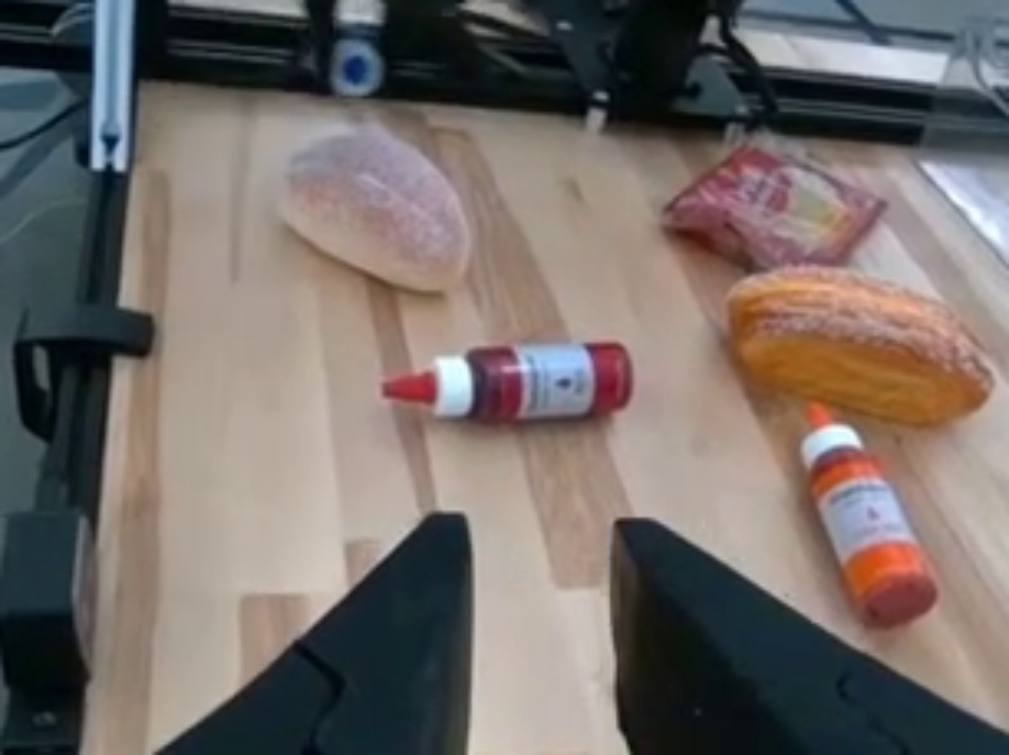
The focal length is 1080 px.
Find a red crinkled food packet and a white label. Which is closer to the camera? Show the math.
Red crinkled food packet: at (766, 209), depth ≈ 68.2 cm
White label: at (555, 361), depth ≈ 50.5 cm
Comparison: 50.5 < 68.2
Closer to the camera: white label
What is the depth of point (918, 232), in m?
0.731
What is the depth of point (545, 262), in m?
0.623
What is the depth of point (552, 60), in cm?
78.0
